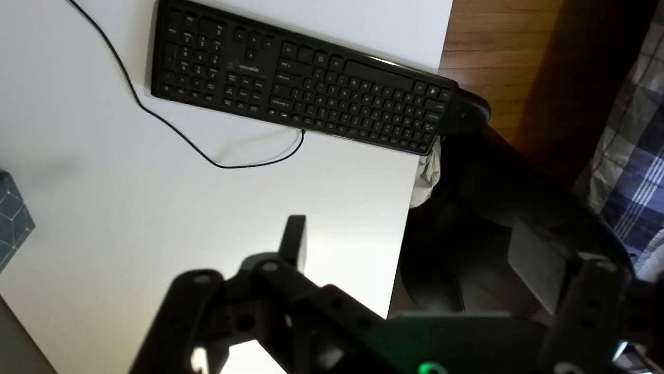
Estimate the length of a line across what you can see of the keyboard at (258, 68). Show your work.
Physical size ≈ 44.2 cm
Edges: (154, 45), (446, 111)
Size in the image = √((446 − 154)² + (111 − 45)²) = 299 px
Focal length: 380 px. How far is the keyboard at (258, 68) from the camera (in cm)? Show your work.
Depth = focal length × physical size / size in the image = 380 × 44.2 / 299 = 56.2 cm
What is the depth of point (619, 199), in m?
1.081
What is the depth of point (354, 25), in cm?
54.1
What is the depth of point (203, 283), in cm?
10.4
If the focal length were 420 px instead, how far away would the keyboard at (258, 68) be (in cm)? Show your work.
Depth = focal length × physical size / size in the image = 420 × 44.2 / 299 = 62.1 cm
